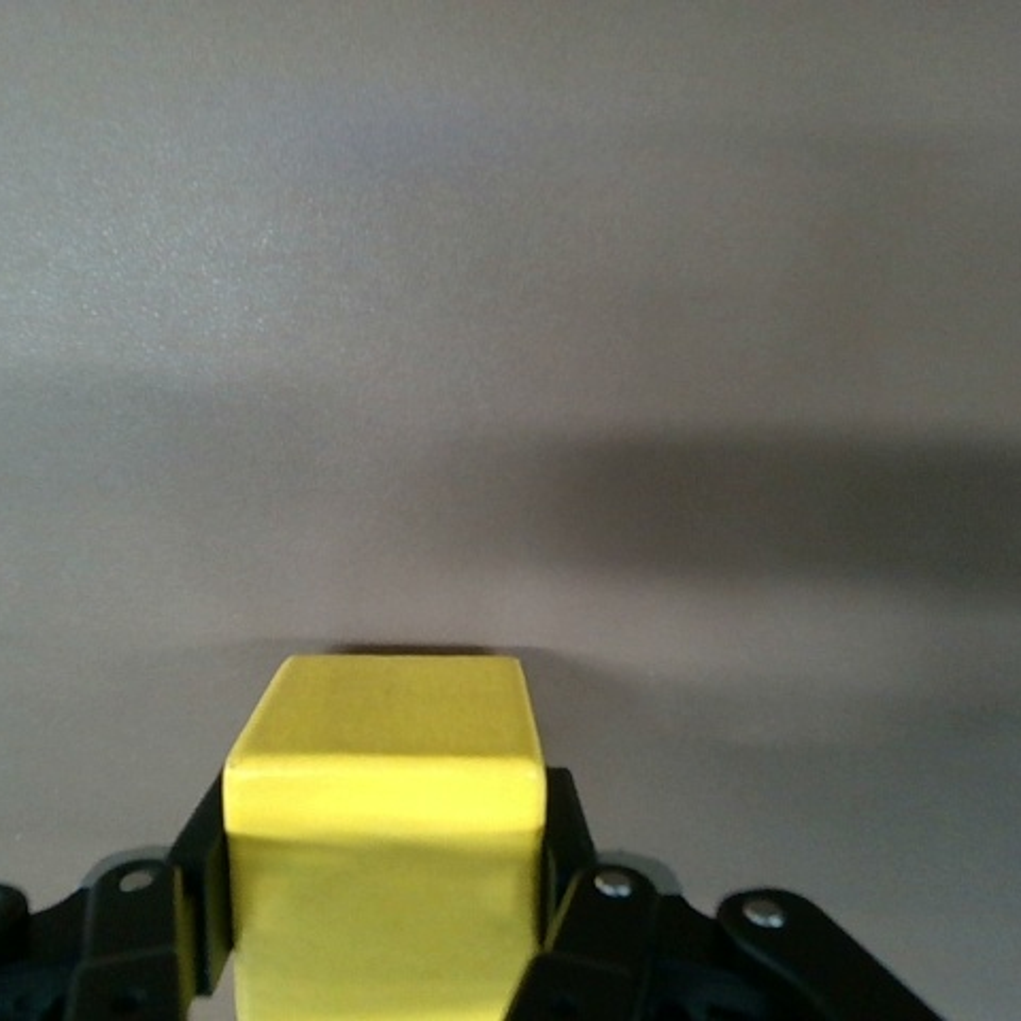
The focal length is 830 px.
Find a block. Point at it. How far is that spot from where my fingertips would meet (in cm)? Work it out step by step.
Where the fingertips would meet: pixel (402, 813), depth ≈ 16.4 cm
Block: pixel (381, 775), depth ≈ 13.0 cm
Forward = object depth - fingertip depth = 13.0 - 16.4 = -3.4 cm
Right of the fingertips ≈ -0.1 cm
Down from the fingertips ≈ -1.8 cm
Straight-line distance = sqrt(forward^2 + right^2 + down^2) = sqrt((-3.4)^2 + (-0.1)^2 + (-1.8)^2) = 3.8 cm
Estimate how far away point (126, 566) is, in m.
0.183
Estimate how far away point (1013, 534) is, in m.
0.176
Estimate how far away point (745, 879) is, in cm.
19.0
